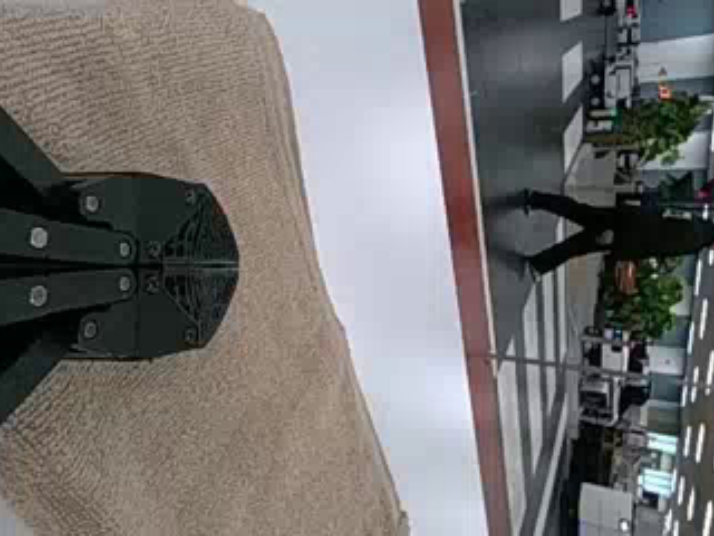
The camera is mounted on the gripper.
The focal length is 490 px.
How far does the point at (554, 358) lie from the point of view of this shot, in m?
6.245 m
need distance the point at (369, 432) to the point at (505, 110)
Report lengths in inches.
152.7 in
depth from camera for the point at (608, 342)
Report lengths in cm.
725.7 cm
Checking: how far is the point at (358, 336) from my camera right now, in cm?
36.2 cm
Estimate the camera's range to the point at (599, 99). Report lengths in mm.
8416 mm
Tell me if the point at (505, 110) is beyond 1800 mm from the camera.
yes
